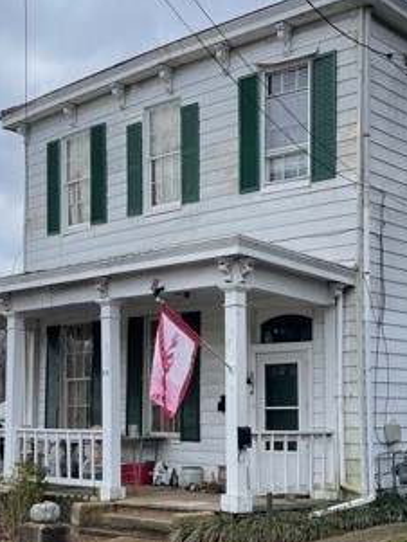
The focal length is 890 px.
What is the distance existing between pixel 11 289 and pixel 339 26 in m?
5.74

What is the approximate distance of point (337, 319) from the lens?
11.3 metres

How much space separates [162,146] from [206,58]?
152 cm

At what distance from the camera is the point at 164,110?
1413cm

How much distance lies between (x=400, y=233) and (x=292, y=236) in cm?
146

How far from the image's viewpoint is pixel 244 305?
33.1ft

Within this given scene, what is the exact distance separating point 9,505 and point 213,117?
244 inches

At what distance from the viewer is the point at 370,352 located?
11138mm

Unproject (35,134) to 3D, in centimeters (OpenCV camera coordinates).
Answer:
(-299, -241, 1628)

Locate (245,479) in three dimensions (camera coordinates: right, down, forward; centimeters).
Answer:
(47, 233, 976)

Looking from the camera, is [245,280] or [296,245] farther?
[296,245]

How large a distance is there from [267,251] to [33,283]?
3.86 meters

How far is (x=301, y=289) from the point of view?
10957 millimetres

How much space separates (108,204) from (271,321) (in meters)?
3.87

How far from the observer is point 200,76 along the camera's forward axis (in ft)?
44.3

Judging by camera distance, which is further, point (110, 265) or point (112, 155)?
point (112, 155)

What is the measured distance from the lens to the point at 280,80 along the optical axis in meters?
12.7

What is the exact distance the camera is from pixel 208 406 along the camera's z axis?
12548mm

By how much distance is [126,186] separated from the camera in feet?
47.2

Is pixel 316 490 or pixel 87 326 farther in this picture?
pixel 87 326

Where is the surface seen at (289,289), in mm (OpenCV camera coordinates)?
(1034, 221, 10766)

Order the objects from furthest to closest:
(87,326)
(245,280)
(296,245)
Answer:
(87,326) → (296,245) → (245,280)

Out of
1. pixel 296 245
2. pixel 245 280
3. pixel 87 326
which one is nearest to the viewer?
pixel 245 280
